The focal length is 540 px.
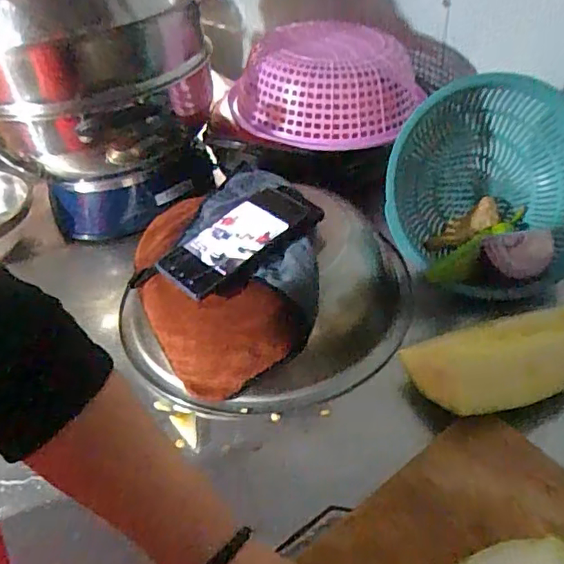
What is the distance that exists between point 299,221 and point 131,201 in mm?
337

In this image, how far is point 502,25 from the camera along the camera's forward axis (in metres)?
1.107

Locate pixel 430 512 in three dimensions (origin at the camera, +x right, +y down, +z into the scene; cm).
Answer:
(12.7, 19.6, 47.1)

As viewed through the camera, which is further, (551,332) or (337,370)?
(337,370)

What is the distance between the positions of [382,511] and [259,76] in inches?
23.27

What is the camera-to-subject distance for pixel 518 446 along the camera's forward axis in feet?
1.607

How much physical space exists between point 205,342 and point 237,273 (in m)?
0.080

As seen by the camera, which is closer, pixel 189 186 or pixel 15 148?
pixel 15 148

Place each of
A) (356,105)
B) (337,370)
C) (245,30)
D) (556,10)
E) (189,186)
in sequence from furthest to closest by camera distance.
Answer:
(245,30), (556,10), (189,186), (356,105), (337,370)

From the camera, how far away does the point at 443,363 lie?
55.0cm

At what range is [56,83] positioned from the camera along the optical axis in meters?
0.698

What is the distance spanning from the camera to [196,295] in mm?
571

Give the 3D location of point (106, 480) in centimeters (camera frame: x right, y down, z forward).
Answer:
(-12.0, 13.6, 38.9)

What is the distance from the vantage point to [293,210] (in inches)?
25.05

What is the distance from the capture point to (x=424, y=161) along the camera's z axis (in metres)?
0.704

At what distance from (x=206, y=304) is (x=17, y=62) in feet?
1.357

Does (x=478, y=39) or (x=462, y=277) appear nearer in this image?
(x=462, y=277)

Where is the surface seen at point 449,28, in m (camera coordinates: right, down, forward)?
(0.342, -0.516, 1.070)

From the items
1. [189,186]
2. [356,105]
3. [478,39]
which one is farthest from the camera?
[478,39]

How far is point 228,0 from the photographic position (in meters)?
1.256

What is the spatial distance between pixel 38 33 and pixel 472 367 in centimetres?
66.3

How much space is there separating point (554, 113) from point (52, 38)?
657 mm

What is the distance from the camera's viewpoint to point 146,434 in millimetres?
390
